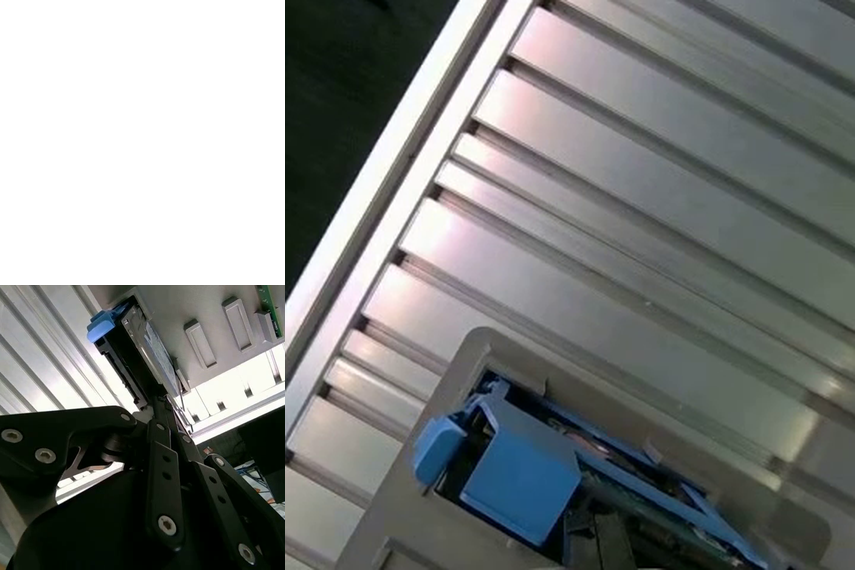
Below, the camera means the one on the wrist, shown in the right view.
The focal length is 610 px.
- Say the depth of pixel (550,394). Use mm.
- Roughly 313 millimeters from the viewpoint.
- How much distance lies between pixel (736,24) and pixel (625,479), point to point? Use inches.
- Straight line: 10.1 inches.
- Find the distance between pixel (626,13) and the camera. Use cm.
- It's about 33.3 centimeters away.
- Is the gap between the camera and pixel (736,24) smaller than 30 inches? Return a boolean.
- True
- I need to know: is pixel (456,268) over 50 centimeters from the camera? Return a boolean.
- False
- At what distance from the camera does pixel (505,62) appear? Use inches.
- 13.1 inches from the camera.
